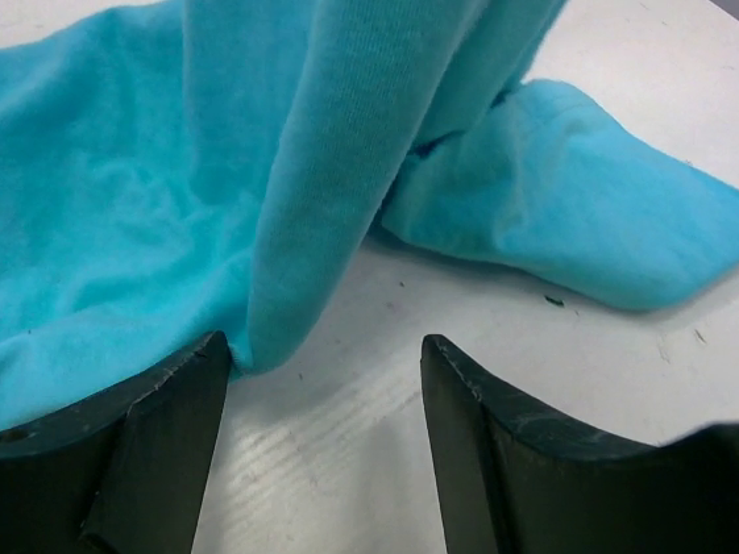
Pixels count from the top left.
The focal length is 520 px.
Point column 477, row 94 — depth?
around 159 mm
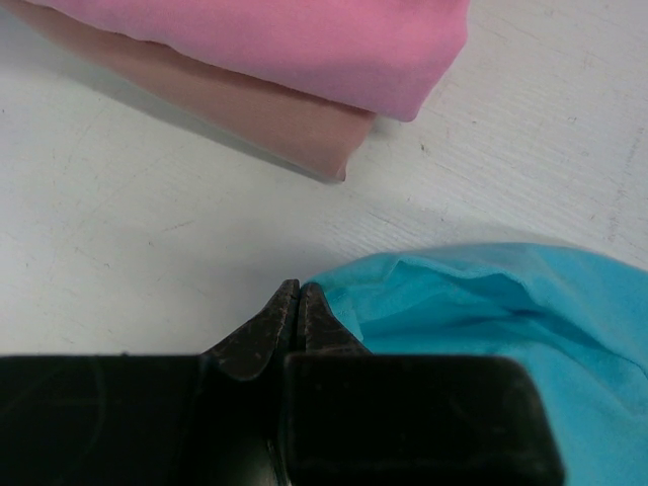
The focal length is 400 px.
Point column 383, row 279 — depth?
around 192 mm
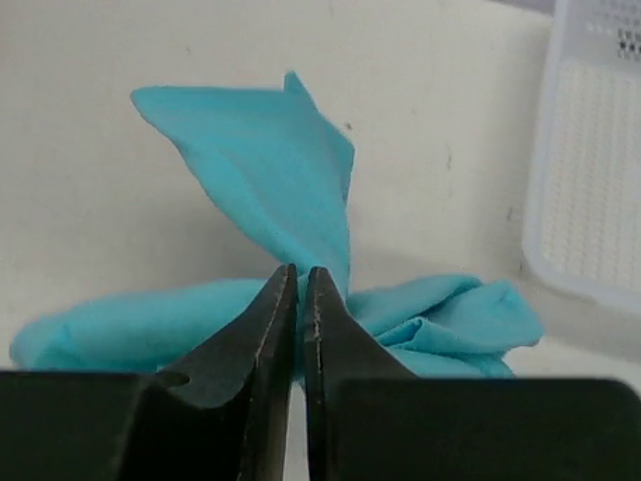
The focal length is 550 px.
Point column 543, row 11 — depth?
around 638 mm
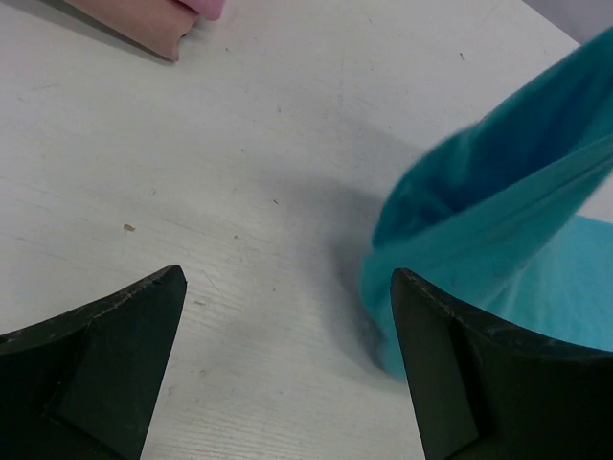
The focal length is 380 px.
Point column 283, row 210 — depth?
around 292 mm
